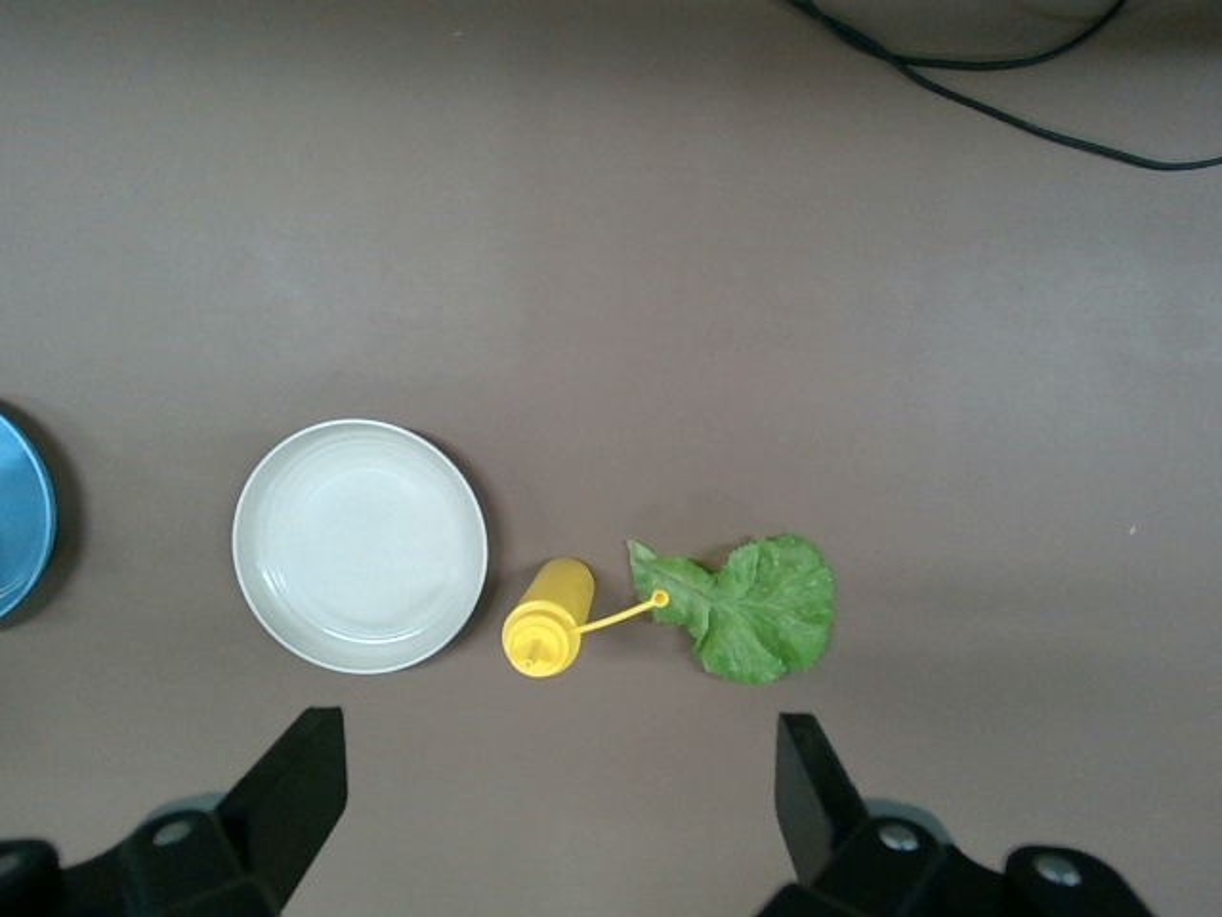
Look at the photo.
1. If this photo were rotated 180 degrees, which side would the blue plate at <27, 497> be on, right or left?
right
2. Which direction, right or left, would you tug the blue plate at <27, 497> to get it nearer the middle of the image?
right
